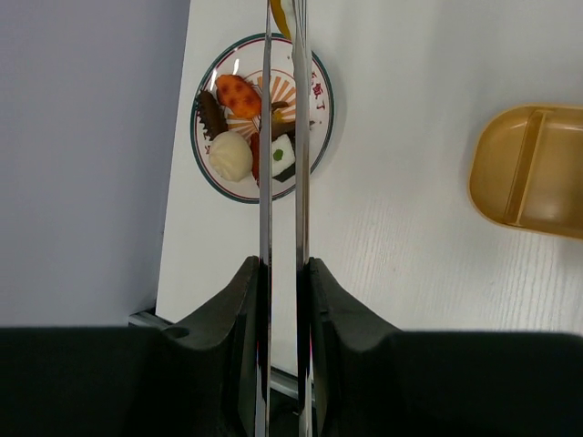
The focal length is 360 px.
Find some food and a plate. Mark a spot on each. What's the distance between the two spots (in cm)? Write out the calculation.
Food: pixel (230, 157), depth ~ 40.3 cm
Plate: pixel (241, 59), depth ~ 43.7 cm
Gap in the image plane ~ 12.7 cm
Depth gap = 43.7 - 40.3 = 3.4 cm
Straight-line distance = sqrt(gap in the image plane**2 + depth gap**2) = sqrt(12.7**2 + 3.4**2) = 13.1 cm
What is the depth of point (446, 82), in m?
0.35
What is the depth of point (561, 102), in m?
0.31
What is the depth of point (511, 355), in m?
0.03
